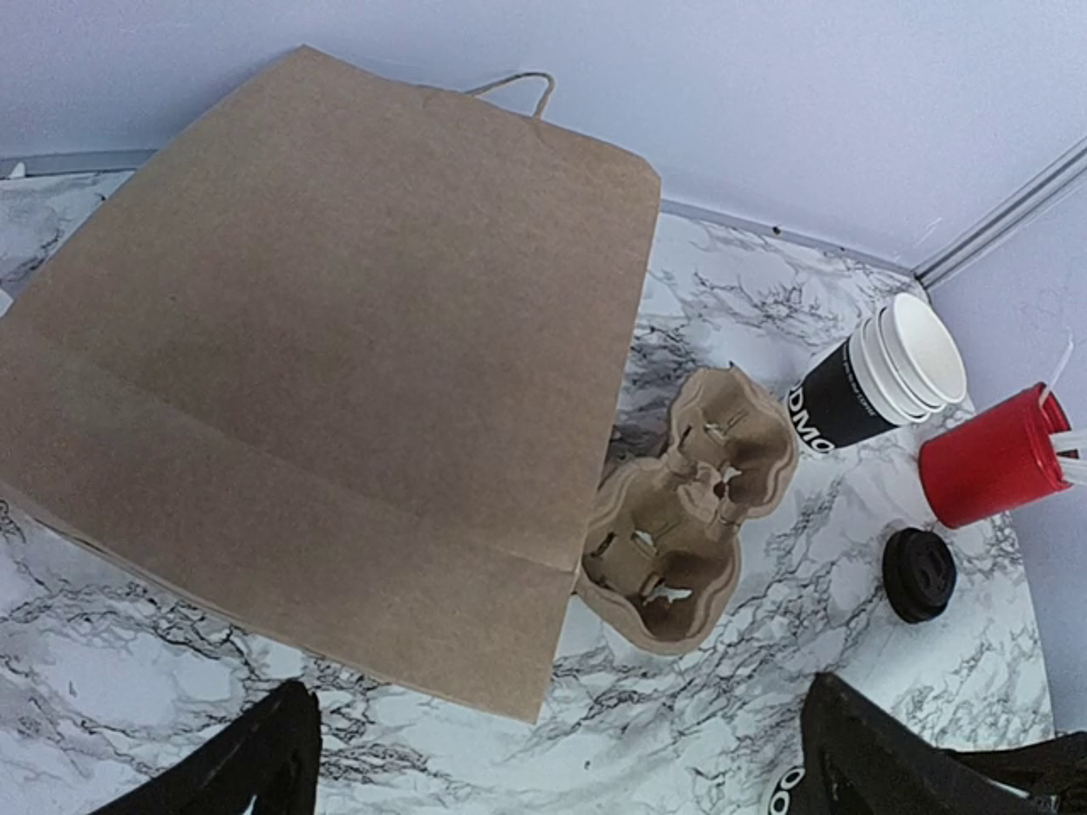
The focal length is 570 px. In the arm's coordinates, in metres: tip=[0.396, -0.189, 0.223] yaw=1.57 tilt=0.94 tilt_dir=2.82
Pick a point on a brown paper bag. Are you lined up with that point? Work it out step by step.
Brown paper bag: at (311, 377)
Spot straight below the gripper: (445, 695)
Offset right in the picture ≈ -0.058 m
Offset up in the picture ≈ 0.111 m
Picture right, in the arm's axes = (cos(yaw), sin(yaw)) = (cos(1.57), sin(1.57)) = (0.001, 1.000)
Picture up, in the arm's axes = (-sin(yaw), cos(yaw)) = (-1.000, 0.001)
Move = offset right * picture right + offset up * picture up = -0.058 * (0.001, 1.000) + 0.111 * (-1.000, 0.001) = (-0.111, -0.058) m
Goal = tip + move = (0.396, -0.189) + (-0.111, -0.058) = (0.285, -0.247) m
Length of the move = sqrt((-0.111)^2 + (-0.058)^2) = 0.125 m
Lined up (within 0.02 m)? 0.125 >= 0.02, so no
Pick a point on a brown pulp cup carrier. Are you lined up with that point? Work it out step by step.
Brown pulp cup carrier: at (658, 576)
Spot straight below the gripper: (445, 695)
Offset right in the picture ≈ 0.158 m
Offset up in the picture ≈ 0.068 m
Picture right, in the arm's axes = (cos(yaw), sin(yaw)) = (cos(1.57), sin(1.57)) = (0.001, 1.000)
Picture up, in the arm's axes = (-sin(yaw), cos(yaw)) = (-1.000, 0.001)
Move = offset right * picture right + offset up * picture up = 0.158 * (0.001, 1.000) + 0.068 * (-1.000, 0.001) = (-0.068, 0.158) m
Goal = tip + move = (0.396, -0.189) + (-0.068, 0.158) = (0.328, -0.031) m
Length of the move = sqrt((-0.068)^2 + 0.158^2) = 0.172 m
Lined up (within 0.02 m)? 0.172 >= 0.02, so no
